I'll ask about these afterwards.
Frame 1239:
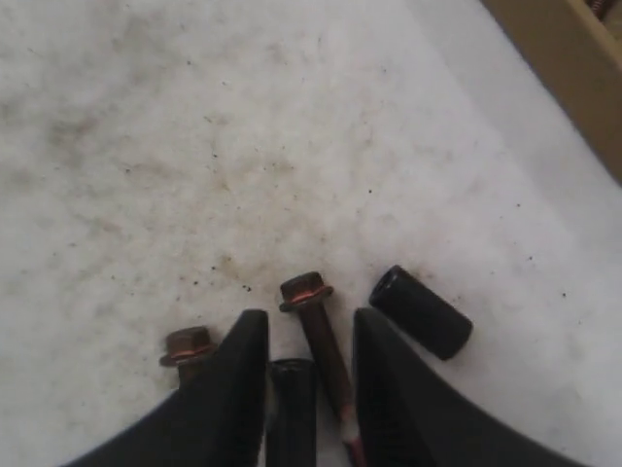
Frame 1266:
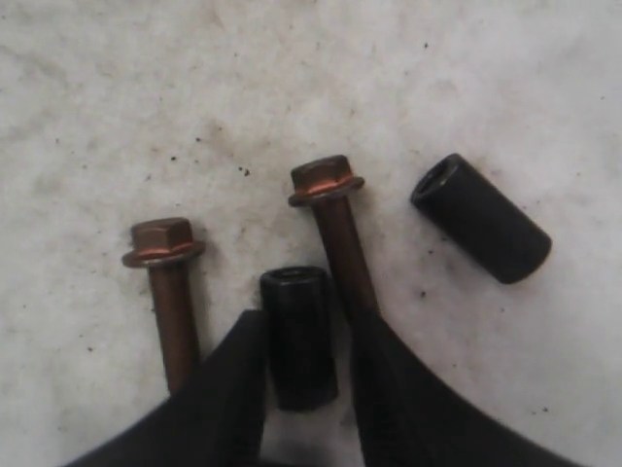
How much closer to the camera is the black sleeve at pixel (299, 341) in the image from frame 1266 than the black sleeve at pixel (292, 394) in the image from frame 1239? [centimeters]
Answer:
4.2 centimetres
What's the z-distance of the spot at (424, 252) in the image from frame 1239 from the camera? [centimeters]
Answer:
approx. 18.5 centimetres
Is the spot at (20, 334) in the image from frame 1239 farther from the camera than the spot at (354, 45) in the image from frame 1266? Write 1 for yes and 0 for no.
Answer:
1
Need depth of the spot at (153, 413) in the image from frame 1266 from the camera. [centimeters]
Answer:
approx. 7.3 centimetres
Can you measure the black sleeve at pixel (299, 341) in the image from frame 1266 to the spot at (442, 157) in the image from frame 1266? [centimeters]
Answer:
approx. 6.3 centimetres
